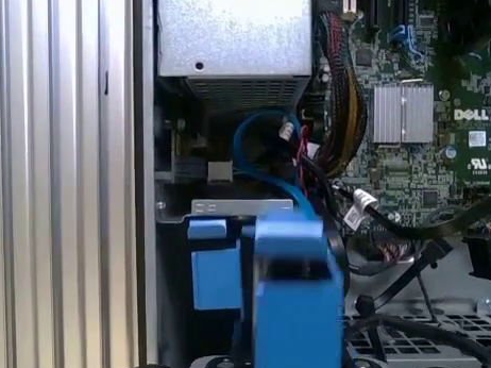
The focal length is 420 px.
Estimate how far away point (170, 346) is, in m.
0.215
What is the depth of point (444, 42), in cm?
30.8
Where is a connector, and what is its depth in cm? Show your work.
Pixel: (488, 251)
Edges: (486, 236), (486, 279)
Span in pixels = 279 − 236 = 43 px
True span ≈ 1.4 cm
Depth = focal length × true span ÷ span in pixels = 420 × 1.4 ÷ 43 = 13.7 cm
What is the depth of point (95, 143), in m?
0.335
